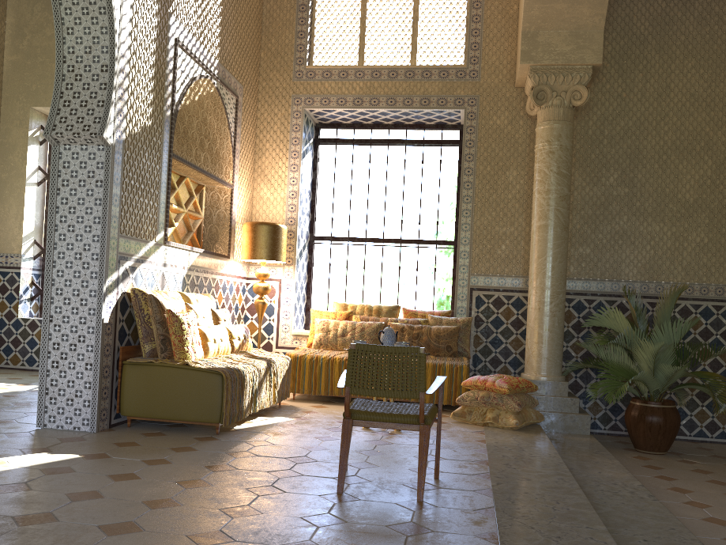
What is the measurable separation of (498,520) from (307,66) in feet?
31.0

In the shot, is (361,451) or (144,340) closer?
(361,451)

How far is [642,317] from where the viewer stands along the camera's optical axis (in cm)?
1043

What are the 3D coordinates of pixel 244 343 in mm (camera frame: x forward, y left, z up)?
(9824, 1673, -1005)

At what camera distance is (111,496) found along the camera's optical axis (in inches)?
201

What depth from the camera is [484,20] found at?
12.1m

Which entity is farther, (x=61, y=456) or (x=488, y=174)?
(x=488, y=174)

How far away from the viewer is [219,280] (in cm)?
1104

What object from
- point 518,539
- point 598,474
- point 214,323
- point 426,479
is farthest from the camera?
point 214,323

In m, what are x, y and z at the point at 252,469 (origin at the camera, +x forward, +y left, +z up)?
(6.17, 0.99, -1.76)

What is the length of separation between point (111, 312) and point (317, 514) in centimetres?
395

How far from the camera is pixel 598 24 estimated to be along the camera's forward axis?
1067 centimetres

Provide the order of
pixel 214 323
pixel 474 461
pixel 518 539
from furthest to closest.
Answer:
pixel 214 323, pixel 474 461, pixel 518 539

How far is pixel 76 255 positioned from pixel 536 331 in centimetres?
672

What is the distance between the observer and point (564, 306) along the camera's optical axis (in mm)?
10883

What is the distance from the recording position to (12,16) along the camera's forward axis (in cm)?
1348

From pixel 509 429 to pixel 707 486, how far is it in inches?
93.6

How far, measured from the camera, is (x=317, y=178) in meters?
13.4

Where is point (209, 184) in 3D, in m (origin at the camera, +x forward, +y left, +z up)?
(10.99, 2.40, 1.37)

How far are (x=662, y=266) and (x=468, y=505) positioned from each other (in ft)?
24.7

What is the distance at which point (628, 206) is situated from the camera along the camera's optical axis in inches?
455

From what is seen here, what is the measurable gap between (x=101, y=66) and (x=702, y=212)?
921 centimetres

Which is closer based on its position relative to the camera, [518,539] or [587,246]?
[518,539]
